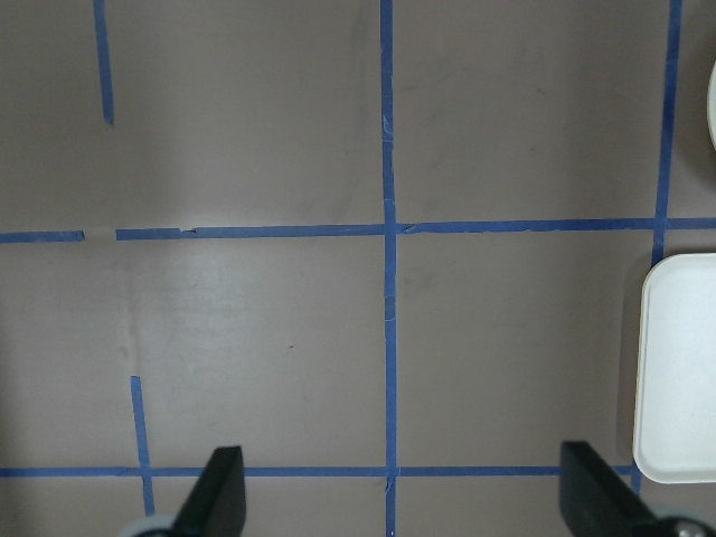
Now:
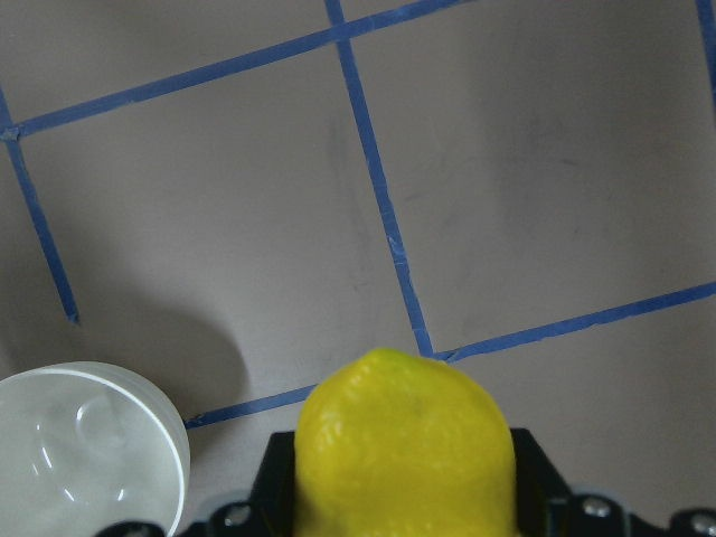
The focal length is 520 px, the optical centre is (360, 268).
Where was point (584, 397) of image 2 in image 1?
[506, 288]
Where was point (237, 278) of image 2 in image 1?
[252, 120]
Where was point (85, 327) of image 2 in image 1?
[117, 131]
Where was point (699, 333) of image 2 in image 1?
[609, 258]
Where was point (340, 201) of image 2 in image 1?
[351, 77]
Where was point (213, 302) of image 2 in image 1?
[227, 136]
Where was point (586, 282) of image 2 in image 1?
[530, 193]
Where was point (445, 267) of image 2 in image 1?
[422, 153]
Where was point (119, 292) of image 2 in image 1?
[152, 108]
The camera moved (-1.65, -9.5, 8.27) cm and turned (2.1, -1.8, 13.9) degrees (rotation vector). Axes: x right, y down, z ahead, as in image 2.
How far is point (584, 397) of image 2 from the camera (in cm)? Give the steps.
Same point in image 1: (506, 288)
Lens distortion: small
Without the rotation = (506, 288) rotated by (-2.1, 1.8, -13.9) degrees = (527, 269)
Shift in y = 269 - 397 = -128 px
Pixels from centre = 269 - 268 = 1 px
Depth = (focal length · move down - pixels from centre · move ahead) / shift = (520 · (-9.5) - 1 · 8.27) / (-128) = (-4940 - 8.27) / (-128) = -4948.27 / (-128) = 38.7 cm
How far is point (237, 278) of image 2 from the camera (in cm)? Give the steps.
Same point in image 1: (252, 120)
Lens distortion: small
Without the rotation = (252, 120) rotated by (-2.1, 1.8, -13.9) degrees = (240, 169)
Shift in y = 169 - 278 = -109 px
Pixels from centre = 169 - 268 = -99 px
Depth = (focal length · move down - pixels from centre · move ahead) / shift = (520 · (-9.5) - (-99) · 8.27) / (-109) = (-4940 - (-818.73)) / (-109) = -4121.27 / (-109) = 37.8 cm
